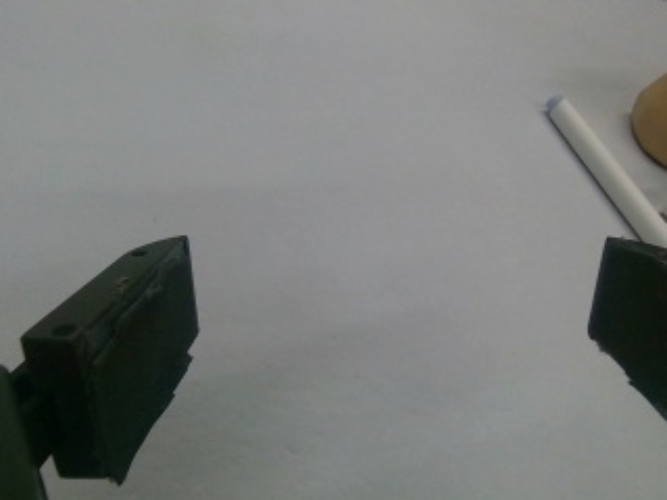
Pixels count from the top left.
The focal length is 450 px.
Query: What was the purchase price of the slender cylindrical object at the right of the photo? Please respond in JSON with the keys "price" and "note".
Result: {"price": null, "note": "The price cannot be determined from the photo."}
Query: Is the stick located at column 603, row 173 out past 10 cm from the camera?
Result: yes
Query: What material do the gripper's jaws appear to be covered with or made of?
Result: Dark rubber or plastic
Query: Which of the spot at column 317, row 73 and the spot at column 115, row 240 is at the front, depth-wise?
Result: the spot at column 115, row 240
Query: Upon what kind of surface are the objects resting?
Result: A plain, pale grey or white surface
